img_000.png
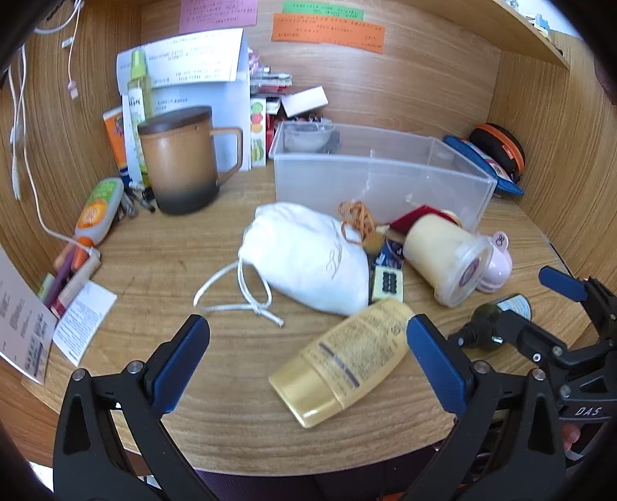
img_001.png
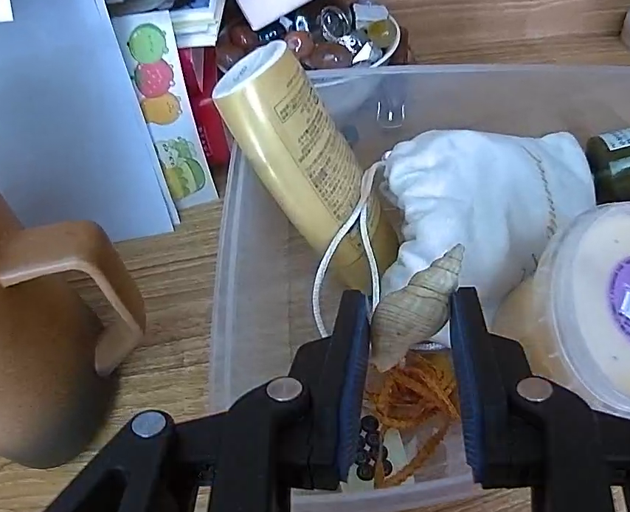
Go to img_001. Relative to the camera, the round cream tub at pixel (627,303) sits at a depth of 4.2 inches.
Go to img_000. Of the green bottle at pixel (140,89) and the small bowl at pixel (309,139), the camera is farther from the small bowl.
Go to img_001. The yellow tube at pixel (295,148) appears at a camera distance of 5.6 inches.
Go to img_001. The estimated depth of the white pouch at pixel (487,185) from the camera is 6.3 inches.
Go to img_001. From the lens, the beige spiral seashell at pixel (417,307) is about 4.6 inches away.
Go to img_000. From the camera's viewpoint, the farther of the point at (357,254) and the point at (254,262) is the point at (357,254).
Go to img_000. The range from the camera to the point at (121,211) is 9.1 inches.
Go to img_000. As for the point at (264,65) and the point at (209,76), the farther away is the point at (264,65).
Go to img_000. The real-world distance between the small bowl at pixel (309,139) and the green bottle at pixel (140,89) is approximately 10.4 inches.
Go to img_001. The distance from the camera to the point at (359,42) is 8.8 inches.
